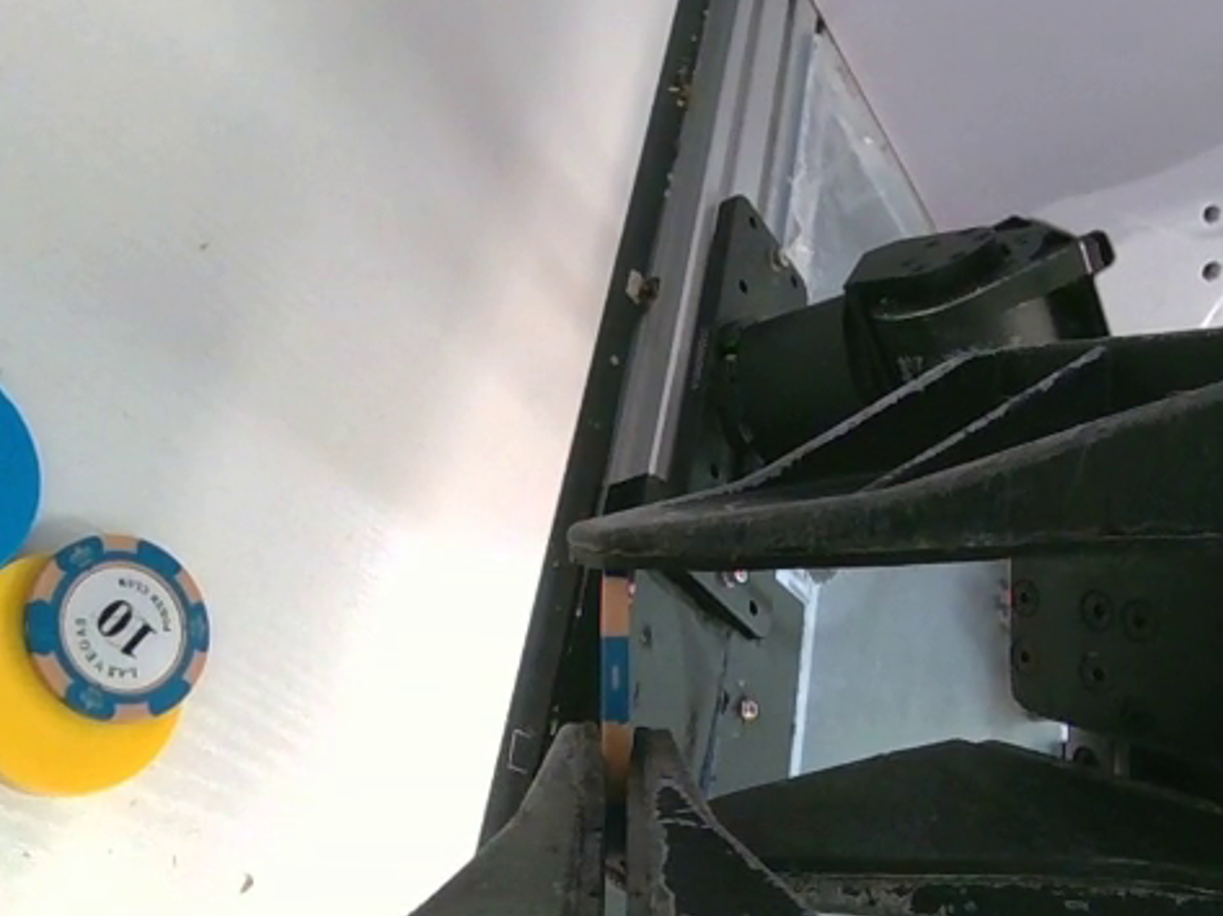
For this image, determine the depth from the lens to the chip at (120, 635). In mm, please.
230 millimetres
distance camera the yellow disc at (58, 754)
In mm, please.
219 millimetres
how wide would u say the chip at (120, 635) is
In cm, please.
3.8 centimetres
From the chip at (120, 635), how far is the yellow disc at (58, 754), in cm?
2.7 centimetres
